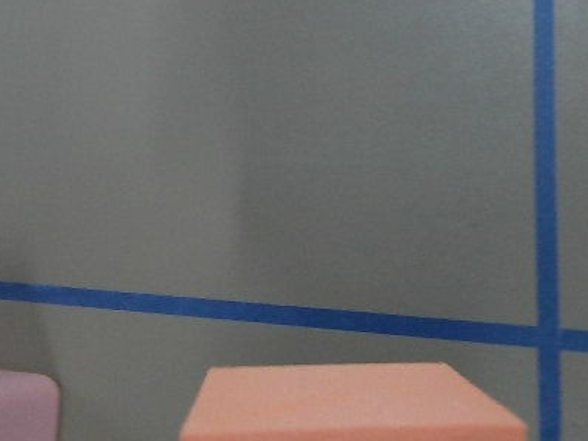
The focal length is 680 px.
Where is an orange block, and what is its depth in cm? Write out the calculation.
Pixel: (347, 425)
Opposite edges: (183, 427), (524, 427)
Size in the image = 524 - 183 = 341 px
Actual size ~ 6.1 cm
Depth = focal length * actual size / size in the image = 680 * 6.1 / 341 = 12.2 cm
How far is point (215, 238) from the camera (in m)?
0.367
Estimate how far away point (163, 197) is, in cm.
37.8
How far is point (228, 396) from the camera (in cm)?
14.0
